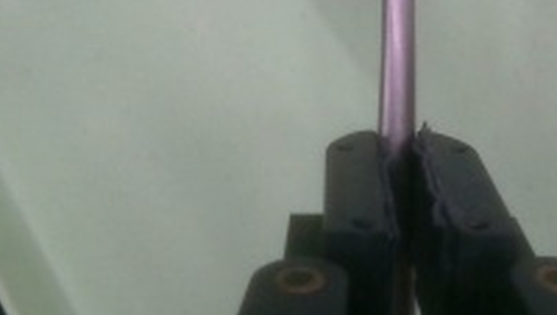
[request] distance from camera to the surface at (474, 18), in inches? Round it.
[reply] 6 in
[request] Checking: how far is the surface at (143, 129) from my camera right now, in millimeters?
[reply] 170 mm
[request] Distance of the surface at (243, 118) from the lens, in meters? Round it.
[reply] 0.16 m
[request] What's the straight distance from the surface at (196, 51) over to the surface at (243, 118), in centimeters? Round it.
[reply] 2 cm
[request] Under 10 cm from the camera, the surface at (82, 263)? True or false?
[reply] False
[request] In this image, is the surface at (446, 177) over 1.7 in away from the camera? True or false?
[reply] True
